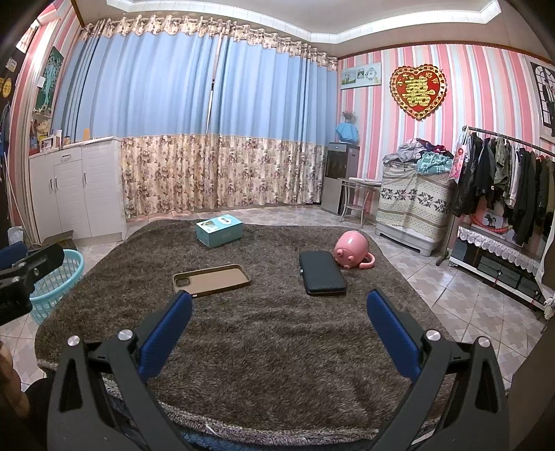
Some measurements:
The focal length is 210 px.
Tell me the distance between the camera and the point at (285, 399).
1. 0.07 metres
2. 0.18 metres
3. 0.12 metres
2
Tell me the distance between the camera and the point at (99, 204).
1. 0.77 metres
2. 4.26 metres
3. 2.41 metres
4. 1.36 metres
4
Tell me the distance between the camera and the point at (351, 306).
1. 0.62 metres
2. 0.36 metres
2
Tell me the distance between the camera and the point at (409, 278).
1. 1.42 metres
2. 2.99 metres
1
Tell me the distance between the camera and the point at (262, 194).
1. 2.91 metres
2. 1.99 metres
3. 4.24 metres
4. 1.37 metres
1
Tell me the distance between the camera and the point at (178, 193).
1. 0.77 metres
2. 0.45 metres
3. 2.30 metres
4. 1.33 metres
3
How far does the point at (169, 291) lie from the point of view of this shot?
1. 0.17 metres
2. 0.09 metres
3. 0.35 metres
3
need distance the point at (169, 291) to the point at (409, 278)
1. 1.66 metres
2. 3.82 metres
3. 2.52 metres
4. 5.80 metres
1
